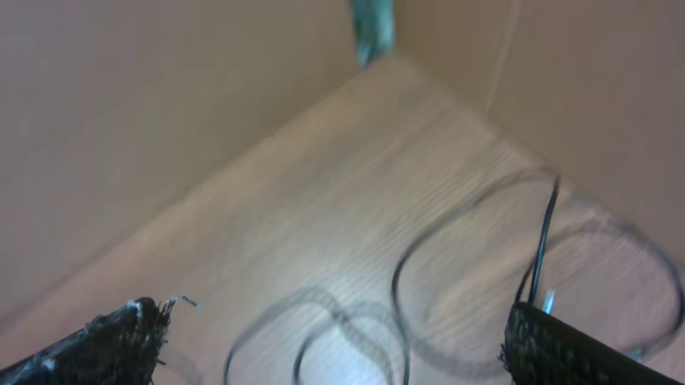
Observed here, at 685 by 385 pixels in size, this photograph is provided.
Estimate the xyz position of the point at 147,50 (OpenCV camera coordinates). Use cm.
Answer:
(-21.7, -15.9, 38.9)

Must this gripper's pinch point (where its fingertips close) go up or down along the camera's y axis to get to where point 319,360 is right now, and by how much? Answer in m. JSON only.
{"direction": "down", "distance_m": 0.176}

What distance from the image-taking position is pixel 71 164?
42.8 centimetres

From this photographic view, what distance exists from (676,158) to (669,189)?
43 millimetres

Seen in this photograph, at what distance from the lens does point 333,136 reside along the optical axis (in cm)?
56.6

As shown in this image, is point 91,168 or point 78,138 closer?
point 78,138

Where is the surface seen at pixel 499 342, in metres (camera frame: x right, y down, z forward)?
(0.185, 0.176, 0.399)

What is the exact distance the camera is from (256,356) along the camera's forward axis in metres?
0.444

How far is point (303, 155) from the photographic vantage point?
22.13 inches

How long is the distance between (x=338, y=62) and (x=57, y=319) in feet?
1.947

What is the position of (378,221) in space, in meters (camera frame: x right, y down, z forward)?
(0.055, 0.044, 0.490)

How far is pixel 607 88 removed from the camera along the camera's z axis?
328mm

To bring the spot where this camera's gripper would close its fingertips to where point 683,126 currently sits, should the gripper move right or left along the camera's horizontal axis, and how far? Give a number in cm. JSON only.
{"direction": "right", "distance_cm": 29.4}

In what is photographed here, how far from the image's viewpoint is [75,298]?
53.1cm

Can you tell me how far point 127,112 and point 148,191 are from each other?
0.145 metres

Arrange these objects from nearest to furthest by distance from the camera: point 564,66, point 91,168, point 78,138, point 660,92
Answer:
point 660,92, point 564,66, point 78,138, point 91,168

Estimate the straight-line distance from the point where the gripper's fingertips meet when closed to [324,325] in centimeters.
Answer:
37.6

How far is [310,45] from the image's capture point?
0.517m

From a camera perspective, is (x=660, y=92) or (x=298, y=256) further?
(x=298, y=256)

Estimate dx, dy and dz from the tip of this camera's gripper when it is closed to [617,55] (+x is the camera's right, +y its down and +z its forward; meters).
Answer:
(0.244, -0.154, 0.207)

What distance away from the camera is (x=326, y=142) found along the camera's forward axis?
0.564m

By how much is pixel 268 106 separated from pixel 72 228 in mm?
334

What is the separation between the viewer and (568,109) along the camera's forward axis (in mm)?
382

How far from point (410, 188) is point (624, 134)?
24.7 cm

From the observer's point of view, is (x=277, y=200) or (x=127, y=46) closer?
(x=127, y=46)

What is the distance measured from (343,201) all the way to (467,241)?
0.180 m

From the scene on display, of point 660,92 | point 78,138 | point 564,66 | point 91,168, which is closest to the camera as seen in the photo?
point 660,92
